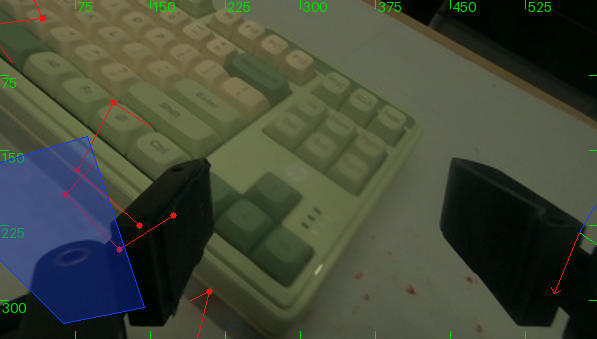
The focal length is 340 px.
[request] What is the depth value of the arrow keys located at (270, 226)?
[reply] Around 13.9 centimeters
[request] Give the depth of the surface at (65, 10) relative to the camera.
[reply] Around 18.8 centimeters
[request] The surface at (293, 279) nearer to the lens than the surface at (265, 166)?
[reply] Yes
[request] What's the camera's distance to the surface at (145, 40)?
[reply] Around 19.2 centimeters
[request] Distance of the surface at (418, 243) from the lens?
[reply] Around 19.1 centimeters
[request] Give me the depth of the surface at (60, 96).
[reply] Around 15.4 centimeters
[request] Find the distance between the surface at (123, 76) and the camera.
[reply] Around 16.5 centimeters
